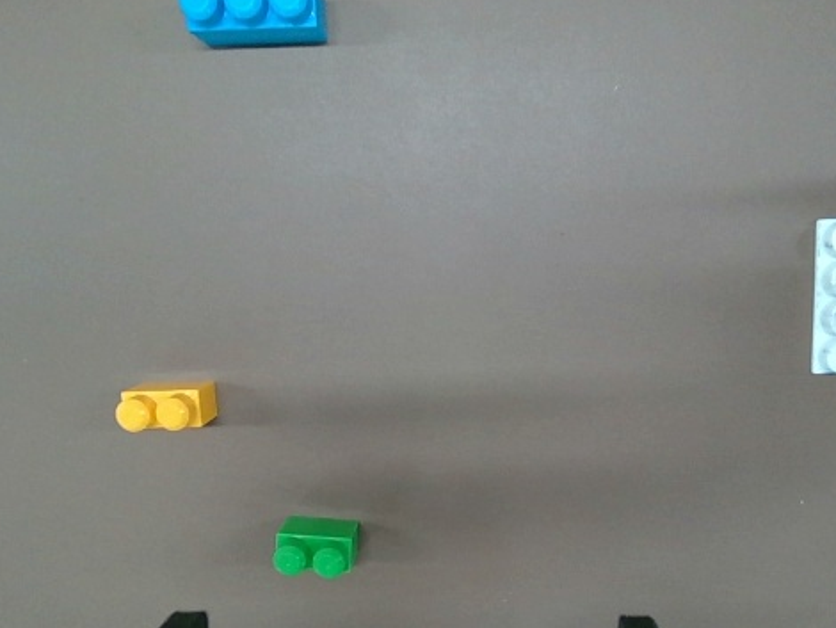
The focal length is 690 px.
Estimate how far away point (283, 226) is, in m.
0.556
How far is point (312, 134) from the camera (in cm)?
54.3
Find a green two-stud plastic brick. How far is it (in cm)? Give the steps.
Location: (322, 547)
Endpoints: (277, 544), (357, 551)
Size in the image = √((357 − 277)² + (551 − 544)²) = 80 px
Physical size ≈ 6.5 cm
Distance = focal length × physical size / size in the image = 690 × 6.5 / 80 = 56.1 cm
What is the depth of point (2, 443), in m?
0.588
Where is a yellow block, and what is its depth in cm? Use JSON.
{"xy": [173, 406], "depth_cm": 53.5}
